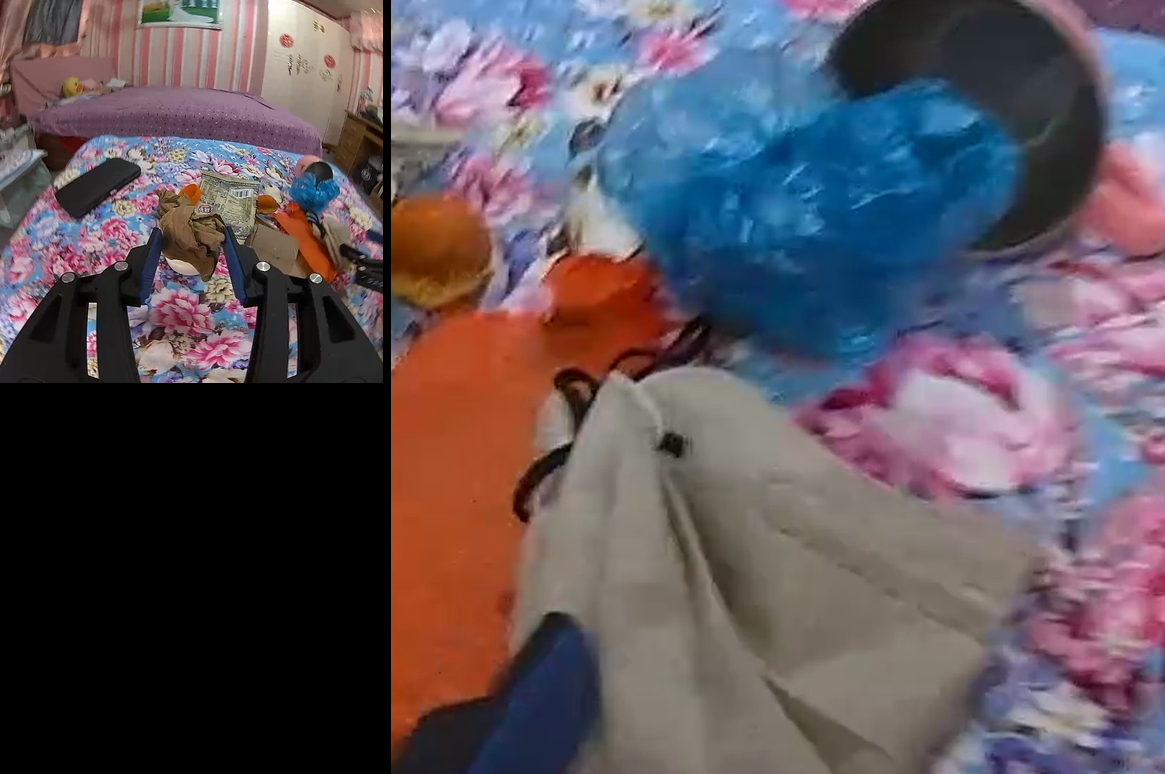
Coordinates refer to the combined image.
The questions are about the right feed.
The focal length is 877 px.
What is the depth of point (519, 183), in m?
0.259
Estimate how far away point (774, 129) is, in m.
0.188
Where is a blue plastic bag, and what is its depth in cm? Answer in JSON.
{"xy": [817, 216], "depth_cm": 17.4}
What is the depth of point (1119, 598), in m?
0.160
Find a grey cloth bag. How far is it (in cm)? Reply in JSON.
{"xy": [760, 627], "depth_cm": 13.2}
